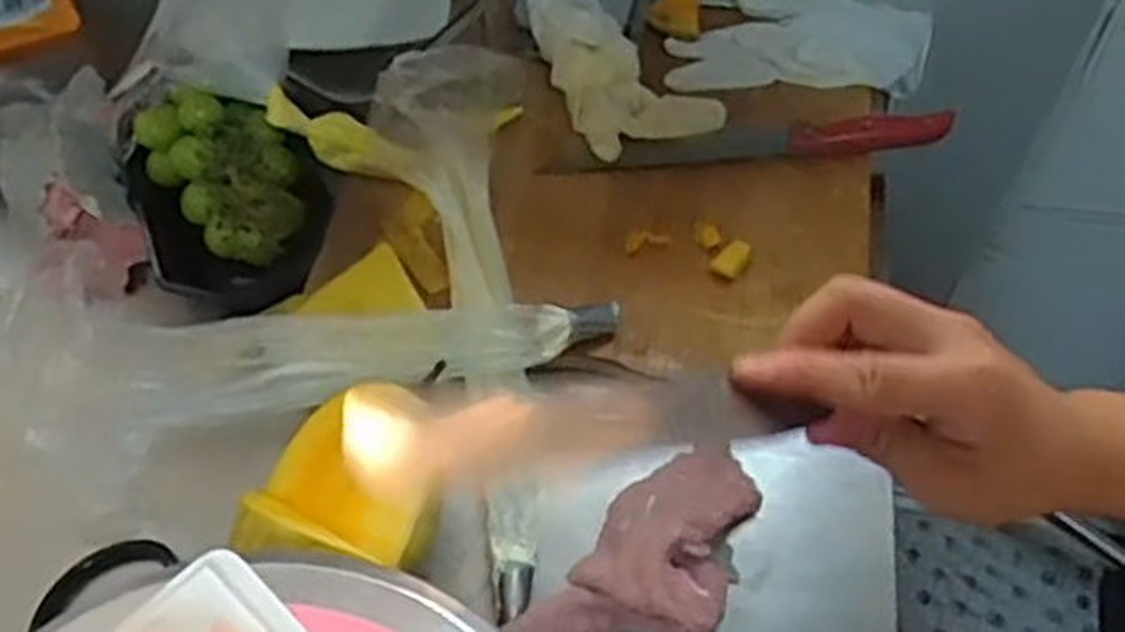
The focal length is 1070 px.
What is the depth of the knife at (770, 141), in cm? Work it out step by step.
Edge pixels: (548, 164), (952, 128)
Physical size across the line of sight: about 28.1 cm
Size in pixels = sqrt((952 - 548)^2 + (164 - 128)^2) = 406 px
Distance from the camera = focal length * physical size / size in pixels = 1070 * 28.1 / 406 = 74.1 cm
